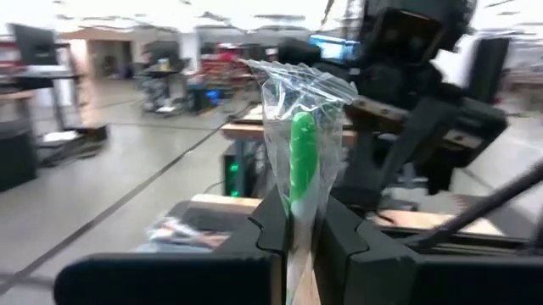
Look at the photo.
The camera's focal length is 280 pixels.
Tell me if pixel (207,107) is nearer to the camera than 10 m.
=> Yep
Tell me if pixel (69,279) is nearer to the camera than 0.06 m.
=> Yep
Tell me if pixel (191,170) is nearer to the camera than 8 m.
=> Yep
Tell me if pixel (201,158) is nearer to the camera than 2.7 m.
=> Nope
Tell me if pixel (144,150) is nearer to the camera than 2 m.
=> Nope
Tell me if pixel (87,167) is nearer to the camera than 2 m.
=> Nope
